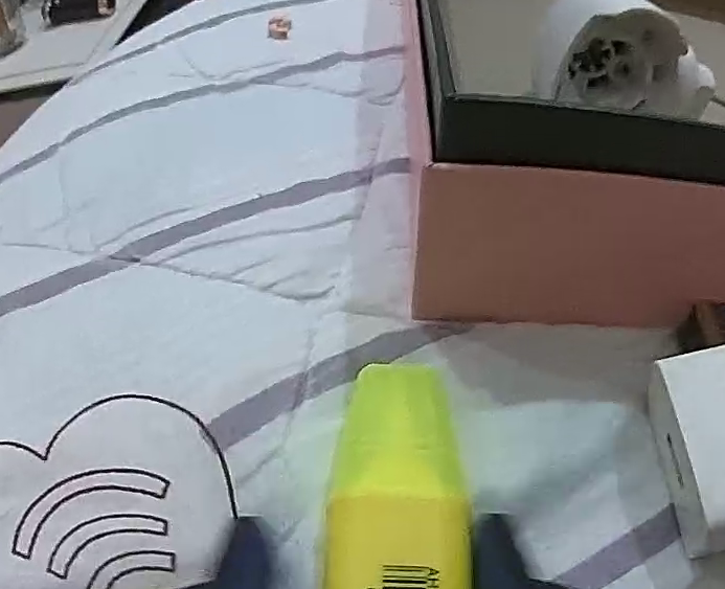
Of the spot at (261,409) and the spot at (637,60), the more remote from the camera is the spot at (637,60).
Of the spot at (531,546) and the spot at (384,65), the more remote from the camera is the spot at (384,65).
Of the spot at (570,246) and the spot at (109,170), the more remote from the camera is the spot at (109,170).
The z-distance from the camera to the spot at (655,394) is 13 cm.
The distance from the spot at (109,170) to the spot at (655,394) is 17 cm.
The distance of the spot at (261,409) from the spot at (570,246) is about 7 cm.
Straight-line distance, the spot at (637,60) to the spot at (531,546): 14 cm.
